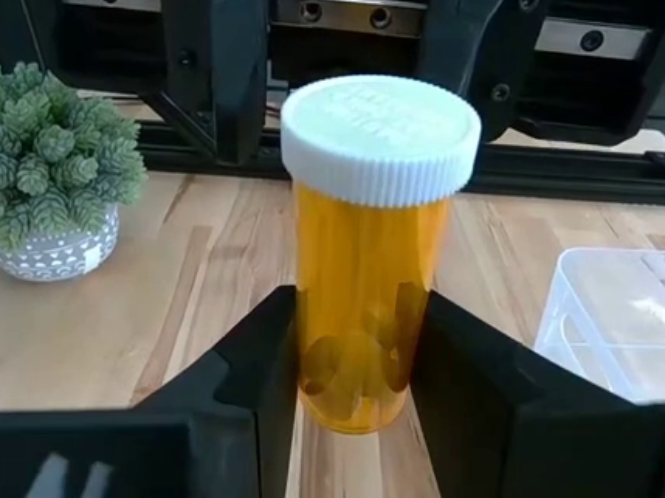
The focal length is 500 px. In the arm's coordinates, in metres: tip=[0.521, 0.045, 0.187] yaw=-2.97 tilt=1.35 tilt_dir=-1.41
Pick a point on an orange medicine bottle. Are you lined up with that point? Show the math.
Orange medicine bottle: at (369, 275)
Going straight down, the gripper lands at: (361, 303)
Offset right in the picture ≈ -0.003 m
Offset up in the picture ≈ -0.022 m, after correcting for the viewing angle (in raw pixels, the point is above the landing spot)
Picture right, in the arm's axes = (cos(yaw), sin(yaw)) = (cos(-2.97), sin(-2.97)) = (-0.985, -0.171)
Picture up, in the arm's axes = (-sin(yaw), cos(yaw)) = (0.171, -0.985)
Move = offset right × picture right + offset up × picture up = -0.003 × (-0.985, -0.171) + (-0.022) × (0.171, -0.985) = (-0.001, 0.022) m
Target = tip + move = (0.521, 0.045) + (-0.001, 0.022) = (0.520, 0.067) m
Length of the move = √((-0.001)² + 0.022²) = 0.022 m
Lined up (within 0.02 m)? 0.022 ≥ 0.02, so no
